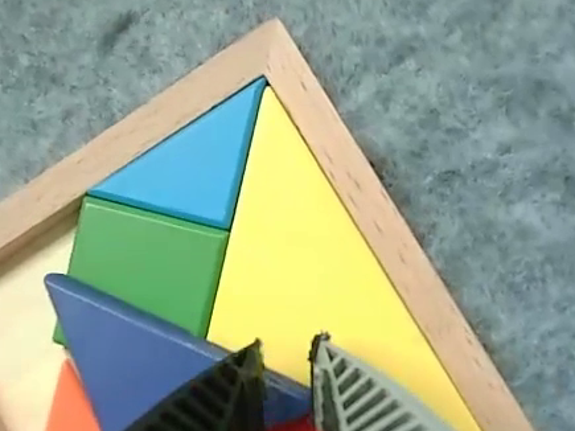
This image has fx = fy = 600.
1. Would shifting the green square to the right, in the camera's view, reduce its clearance from the large yellow triangle at pixel (303, 274)?
Yes.
2. Always grabbing the rightmost remaining item in view, which of the large yellow triangle at pixel (303, 274) or the green square gets picked second?
The green square.
3. To tow the light blue triangle at pixel (185, 177) toward the nearer side edge of the picture, do you pull it left?
Yes.
